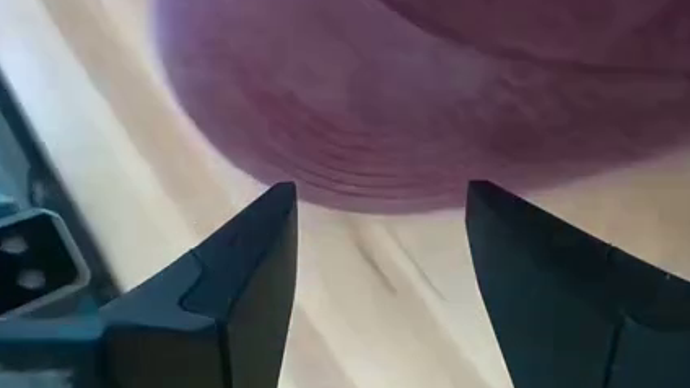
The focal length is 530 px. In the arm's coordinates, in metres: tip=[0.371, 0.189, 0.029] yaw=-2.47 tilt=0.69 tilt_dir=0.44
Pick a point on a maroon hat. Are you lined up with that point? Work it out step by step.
Maroon hat: at (513, 7)
Spot straight below the gripper: (463, 176)
Gap right in the picture ≈ 0.010 m
Gap up in the picture ≈ 0.041 m
Picture right, in the arm's axes = (cos(yaw), sin(yaw)) = (cos(-2.47), sin(-2.47)) = (-0.783, -0.622)
Picture up, in the arm's axes = (-sin(yaw), cos(yaw)) = (0.622, -0.783)
Move = gap right · picture right + gap up · picture up = 0.010 · (-0.783, -0.622) + 0.041 · (0.622, -0.783) = (0.018, -0.038) m
Goal = tip + move = (0.371, 0.189) + (0.018, -0.038) = (0.389, 0.151) m
Distance to move = √(0.018² + (-0.038)²) = 0.042 m
Lined up (within 0.02 m)? 0.042 ≥ 0.02, so no
